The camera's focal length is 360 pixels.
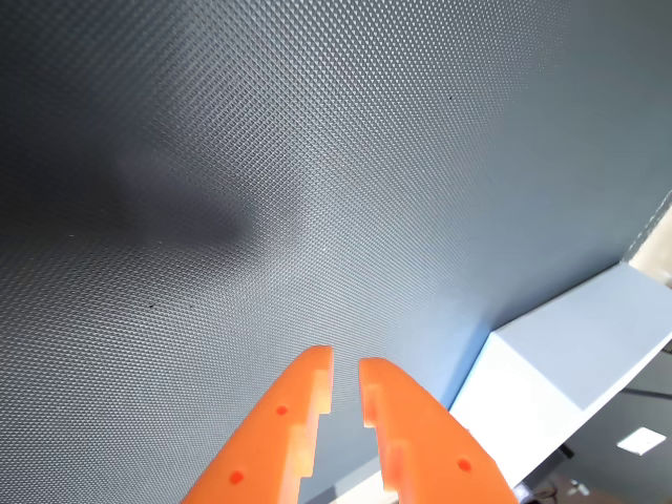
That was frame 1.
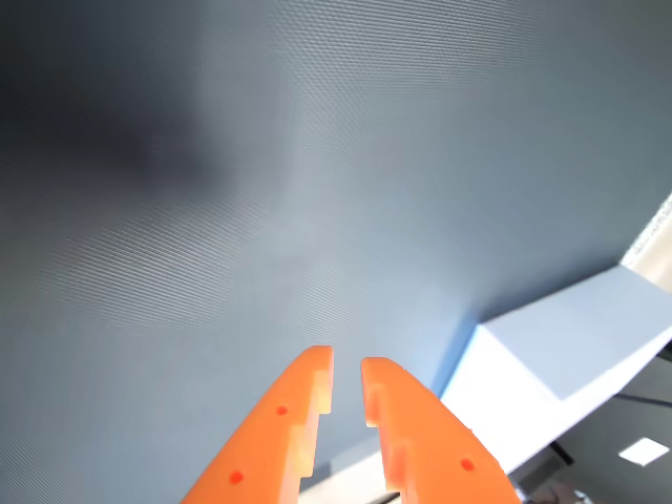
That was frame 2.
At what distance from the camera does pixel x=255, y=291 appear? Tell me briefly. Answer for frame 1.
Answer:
Approximately 17.0 cm.
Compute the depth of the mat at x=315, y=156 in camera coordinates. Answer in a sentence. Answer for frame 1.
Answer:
It's roughly 14.5 cm from the lens.
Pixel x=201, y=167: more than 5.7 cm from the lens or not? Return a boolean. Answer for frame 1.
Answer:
true
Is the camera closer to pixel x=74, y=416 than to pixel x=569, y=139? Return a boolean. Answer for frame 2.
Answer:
true
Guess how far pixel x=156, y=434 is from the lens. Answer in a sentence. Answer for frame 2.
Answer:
Its depth is about 21.0 cm.
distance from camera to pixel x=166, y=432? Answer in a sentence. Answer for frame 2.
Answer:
Pixel x=166, y=432 sits about 21.4 cm away.
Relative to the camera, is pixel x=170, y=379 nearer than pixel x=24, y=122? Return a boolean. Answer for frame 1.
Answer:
false
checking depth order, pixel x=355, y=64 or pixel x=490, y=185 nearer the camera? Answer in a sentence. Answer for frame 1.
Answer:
Pixel x=355, y=64 is in front.
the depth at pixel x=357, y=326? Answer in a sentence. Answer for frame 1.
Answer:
I'd say 23.3 cm.
